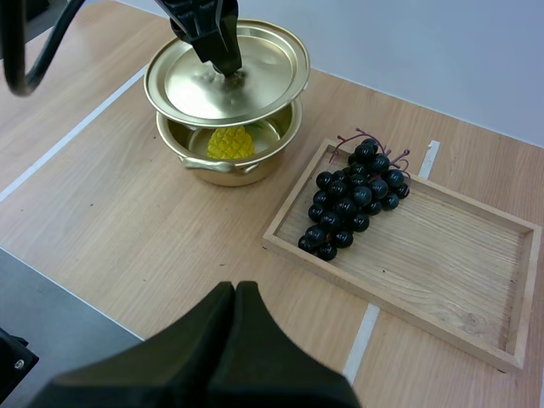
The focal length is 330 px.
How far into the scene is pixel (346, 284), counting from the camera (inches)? 13 inches
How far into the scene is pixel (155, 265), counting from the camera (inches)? 14 inches
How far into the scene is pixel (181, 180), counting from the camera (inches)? 16 inches
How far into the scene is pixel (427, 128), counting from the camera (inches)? 18 inches
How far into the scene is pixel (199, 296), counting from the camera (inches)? 13 inches
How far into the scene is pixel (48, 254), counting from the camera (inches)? 14 inches
